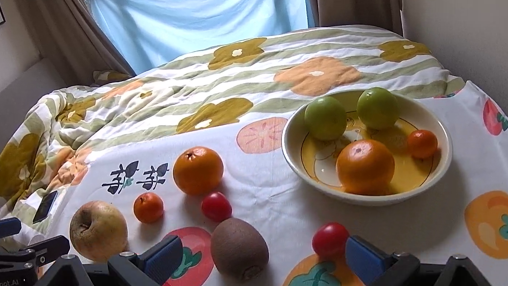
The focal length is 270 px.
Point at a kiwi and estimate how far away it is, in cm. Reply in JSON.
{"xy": [239, 249], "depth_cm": 22.2}
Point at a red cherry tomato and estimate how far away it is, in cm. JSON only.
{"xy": [217, 207], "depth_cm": 27.8}
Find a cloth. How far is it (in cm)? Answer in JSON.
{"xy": [163, 13], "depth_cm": 134.9}
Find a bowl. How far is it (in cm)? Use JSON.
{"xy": [311, 158], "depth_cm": 31.6}
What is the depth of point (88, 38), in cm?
128.7
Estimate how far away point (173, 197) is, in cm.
33.1
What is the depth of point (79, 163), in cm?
85.4
